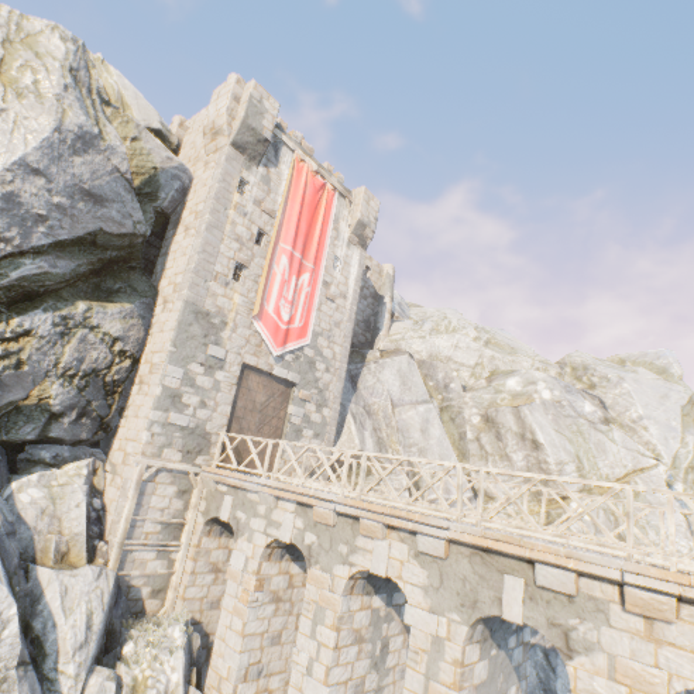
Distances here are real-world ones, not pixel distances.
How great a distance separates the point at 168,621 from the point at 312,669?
5073 millimetres

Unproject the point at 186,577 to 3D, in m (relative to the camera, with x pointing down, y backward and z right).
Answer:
(7.35, -14.25, -5.15)

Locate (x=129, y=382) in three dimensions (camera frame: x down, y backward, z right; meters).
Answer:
(1.23, -15.16, -7.56)

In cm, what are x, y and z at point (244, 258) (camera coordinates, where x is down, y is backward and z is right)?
(-343, -1715, -399)

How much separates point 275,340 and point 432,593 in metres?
11.0

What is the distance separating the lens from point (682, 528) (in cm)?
2227

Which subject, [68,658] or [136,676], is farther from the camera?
[136,676]

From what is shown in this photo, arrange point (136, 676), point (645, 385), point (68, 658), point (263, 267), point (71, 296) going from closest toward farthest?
point (68, 658)
point (136, 676)
point (71, 296)
point (263, 267)
point (645, 385)

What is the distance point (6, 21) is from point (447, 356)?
25924 millimetres

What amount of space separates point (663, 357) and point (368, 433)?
21.6 meters

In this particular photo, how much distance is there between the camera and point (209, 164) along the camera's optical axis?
1740 centimetres

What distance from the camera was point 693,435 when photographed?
86.0 feet

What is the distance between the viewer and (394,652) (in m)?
12.4

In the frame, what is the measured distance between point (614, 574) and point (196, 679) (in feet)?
37.6

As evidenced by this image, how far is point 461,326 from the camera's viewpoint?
3165cm

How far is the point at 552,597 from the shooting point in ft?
27.3

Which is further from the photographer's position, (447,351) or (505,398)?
(447,351)

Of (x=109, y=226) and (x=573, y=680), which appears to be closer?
(x=573, y=680)

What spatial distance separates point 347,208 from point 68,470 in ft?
54.1

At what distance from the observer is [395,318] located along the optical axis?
3069cm

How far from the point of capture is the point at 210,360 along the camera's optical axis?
15.8 metres

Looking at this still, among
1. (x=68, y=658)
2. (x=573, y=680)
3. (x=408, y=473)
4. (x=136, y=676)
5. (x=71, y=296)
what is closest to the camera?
(x=573, y=680)

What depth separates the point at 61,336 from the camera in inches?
502
